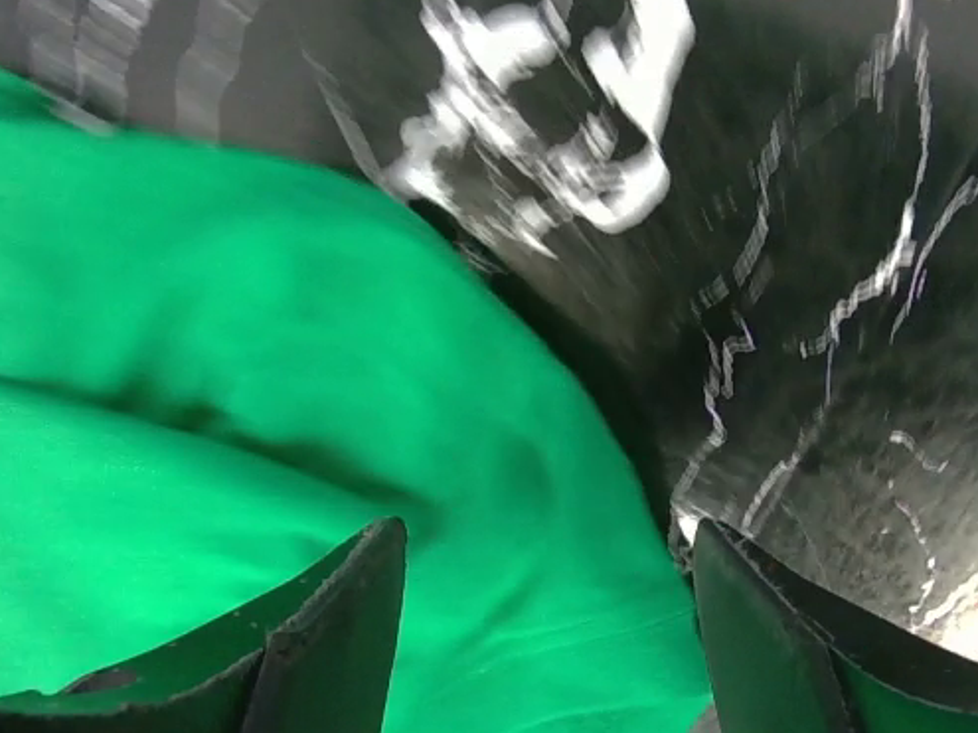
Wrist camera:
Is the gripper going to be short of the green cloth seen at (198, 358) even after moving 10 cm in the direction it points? no
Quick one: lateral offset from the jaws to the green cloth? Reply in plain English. Just about 8.5 cm to the left.
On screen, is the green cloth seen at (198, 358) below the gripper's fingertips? No.
